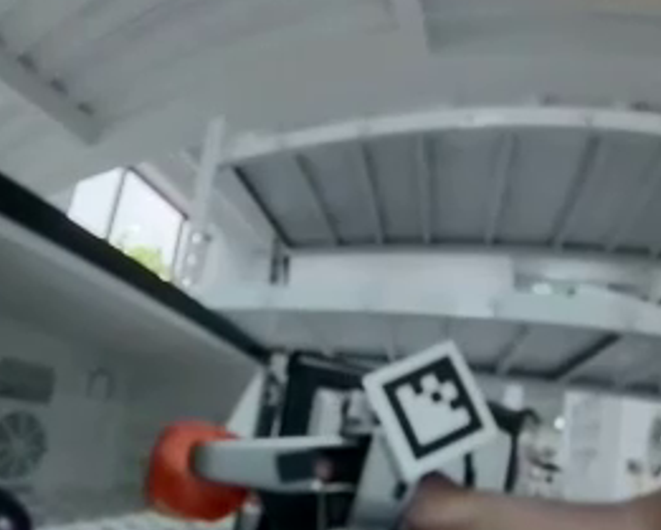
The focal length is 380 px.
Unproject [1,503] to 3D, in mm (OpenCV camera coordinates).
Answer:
(-179, 135, 133)

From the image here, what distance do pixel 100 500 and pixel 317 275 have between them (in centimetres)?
124.1

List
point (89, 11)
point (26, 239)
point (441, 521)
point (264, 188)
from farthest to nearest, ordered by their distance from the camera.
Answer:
point (89, 11)
point (264, 188)
point (441, 521)
point (26, 239)

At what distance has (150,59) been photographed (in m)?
1.887

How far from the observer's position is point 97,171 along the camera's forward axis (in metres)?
2.470

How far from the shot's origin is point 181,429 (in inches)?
9.45

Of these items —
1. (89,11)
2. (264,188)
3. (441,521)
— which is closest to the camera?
(441,521)

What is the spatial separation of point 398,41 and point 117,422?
1.885 metres

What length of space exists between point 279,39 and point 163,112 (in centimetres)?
76.6

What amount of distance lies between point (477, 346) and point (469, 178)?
0.438 metres

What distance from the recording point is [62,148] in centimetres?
229.7

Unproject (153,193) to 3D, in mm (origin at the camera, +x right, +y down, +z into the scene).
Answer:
(-2347, -1088, 5039)

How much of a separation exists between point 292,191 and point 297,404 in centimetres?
89.3

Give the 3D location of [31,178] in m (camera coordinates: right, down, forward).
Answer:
(-2.257, -0.848, 2.475)

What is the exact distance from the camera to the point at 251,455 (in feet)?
0.692

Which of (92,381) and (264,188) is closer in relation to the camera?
(92,381)

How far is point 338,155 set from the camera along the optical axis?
1.086 metres

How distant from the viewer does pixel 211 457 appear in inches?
8.33

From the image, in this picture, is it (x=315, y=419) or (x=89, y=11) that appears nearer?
(x=315, y=419)

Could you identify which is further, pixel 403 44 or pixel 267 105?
pixel 267 105

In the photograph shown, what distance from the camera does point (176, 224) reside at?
209.20 inches

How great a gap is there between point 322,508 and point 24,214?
0.926 feet

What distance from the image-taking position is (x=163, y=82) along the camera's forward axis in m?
2.039
